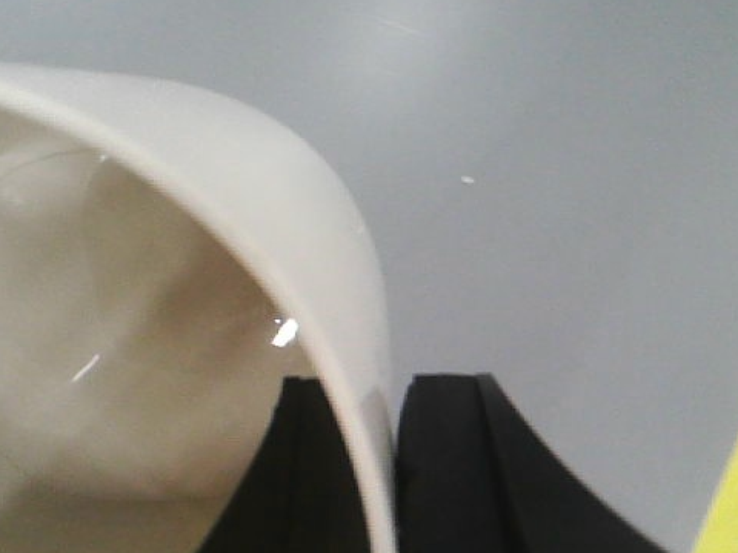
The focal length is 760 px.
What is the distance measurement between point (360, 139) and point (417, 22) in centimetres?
26.7

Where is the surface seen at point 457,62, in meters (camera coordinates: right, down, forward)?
(0.159, -0.385, 1.340)

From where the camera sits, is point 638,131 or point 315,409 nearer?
point 315,409

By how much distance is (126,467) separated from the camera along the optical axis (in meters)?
0.176

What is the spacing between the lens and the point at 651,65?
4.142 ft

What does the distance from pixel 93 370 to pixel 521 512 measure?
0.128 m

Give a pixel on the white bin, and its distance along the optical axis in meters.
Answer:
(128, 280), 0.176 meters

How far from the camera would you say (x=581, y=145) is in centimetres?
123.2

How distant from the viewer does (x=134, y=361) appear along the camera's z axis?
18.1 cm

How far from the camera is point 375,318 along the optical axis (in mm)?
126

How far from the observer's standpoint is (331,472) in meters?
0.091

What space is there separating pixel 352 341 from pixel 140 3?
1597 millimetres

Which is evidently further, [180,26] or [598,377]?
[180,26]

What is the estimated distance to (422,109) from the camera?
51.74 inches

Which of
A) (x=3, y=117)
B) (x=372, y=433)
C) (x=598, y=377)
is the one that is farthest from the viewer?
(x=598, y=377)

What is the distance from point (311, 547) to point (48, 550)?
0.350ft

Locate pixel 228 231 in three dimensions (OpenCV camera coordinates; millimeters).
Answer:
(-16, -5, 88)

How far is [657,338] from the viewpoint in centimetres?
107.2
